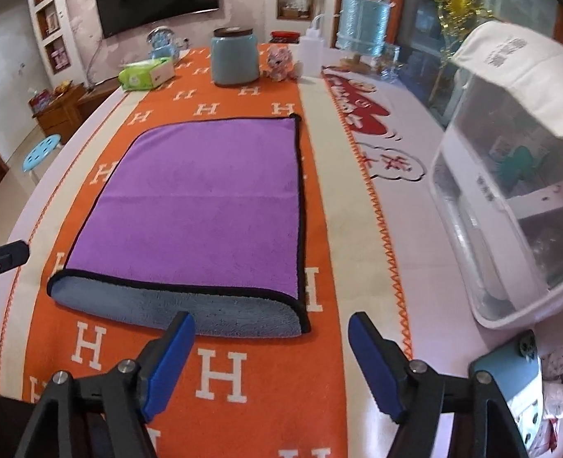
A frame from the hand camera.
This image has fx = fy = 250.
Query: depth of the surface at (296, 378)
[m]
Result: Around 0.188 m.
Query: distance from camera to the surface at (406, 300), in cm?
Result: Maybe 23.3 cm.
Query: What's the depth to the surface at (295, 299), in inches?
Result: Depth: 8.2 in.
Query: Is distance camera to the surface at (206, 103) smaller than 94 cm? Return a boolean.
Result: true
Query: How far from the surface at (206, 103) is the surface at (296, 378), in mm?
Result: Just about 496 mm.
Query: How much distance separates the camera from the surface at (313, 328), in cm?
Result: I'd say 21.5 cm.
